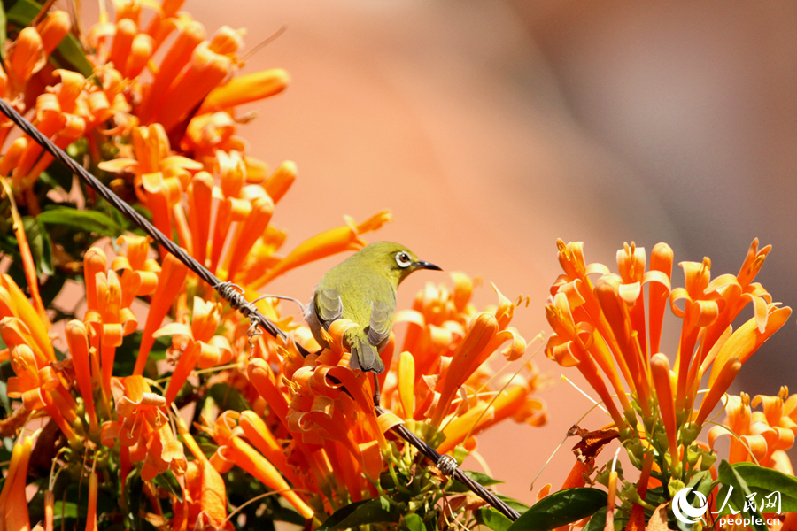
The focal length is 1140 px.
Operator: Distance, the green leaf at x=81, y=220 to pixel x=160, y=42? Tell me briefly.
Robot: Close to 9.4 centimeters.
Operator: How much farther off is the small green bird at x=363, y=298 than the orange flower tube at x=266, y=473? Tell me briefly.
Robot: Roughly 6.5 centimeters.
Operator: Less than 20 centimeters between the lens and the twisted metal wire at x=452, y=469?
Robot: no
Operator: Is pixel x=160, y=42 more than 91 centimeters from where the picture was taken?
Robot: no
